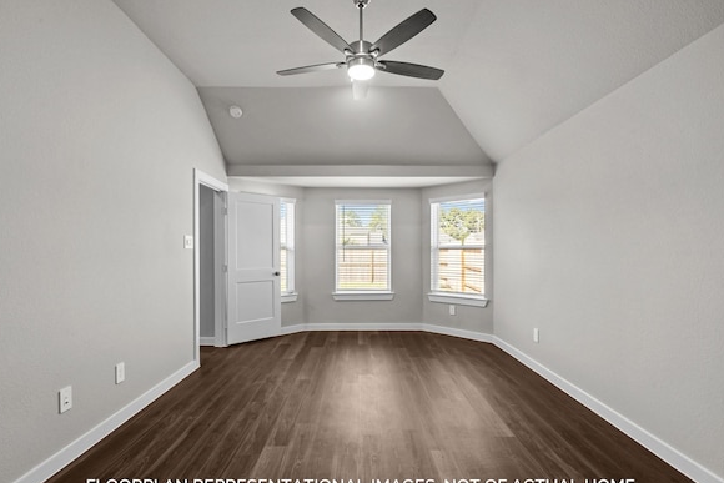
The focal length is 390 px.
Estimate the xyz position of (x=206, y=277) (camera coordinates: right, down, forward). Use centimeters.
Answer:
(-195, 45, 492)

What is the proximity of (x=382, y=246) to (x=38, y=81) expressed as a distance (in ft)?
14.4

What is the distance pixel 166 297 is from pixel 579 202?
3498mm

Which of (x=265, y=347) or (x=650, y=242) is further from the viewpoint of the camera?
(x=265, y=347)

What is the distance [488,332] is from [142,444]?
399 centimetres

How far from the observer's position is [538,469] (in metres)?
2.13

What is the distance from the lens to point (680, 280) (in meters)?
2.16

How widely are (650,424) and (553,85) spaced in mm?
2418

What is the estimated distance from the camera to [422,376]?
3730 millimetres

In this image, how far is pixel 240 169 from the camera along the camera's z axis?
4899 mm

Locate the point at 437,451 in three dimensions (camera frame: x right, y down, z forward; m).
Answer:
(0.45, 1.25, 2.33)

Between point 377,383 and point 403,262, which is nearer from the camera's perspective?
point 377,383

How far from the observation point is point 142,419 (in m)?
2.77

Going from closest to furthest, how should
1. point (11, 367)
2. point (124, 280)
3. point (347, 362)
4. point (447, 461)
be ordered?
point (11, 367) < point (447, 461) < point (124, 280) < point (347, 362)

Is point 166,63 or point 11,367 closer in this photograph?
point 11,367

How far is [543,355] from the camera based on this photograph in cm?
371

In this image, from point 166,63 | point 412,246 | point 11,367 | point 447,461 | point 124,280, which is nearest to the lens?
point 11,367

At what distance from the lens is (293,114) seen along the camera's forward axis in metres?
4.39

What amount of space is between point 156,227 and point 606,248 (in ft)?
11.3

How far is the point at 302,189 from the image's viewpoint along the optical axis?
19.0ft

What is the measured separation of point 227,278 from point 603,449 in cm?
405

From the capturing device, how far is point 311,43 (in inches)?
129

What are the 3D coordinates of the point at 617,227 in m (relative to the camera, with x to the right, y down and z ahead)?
(1.73, -0.09, 2.67)
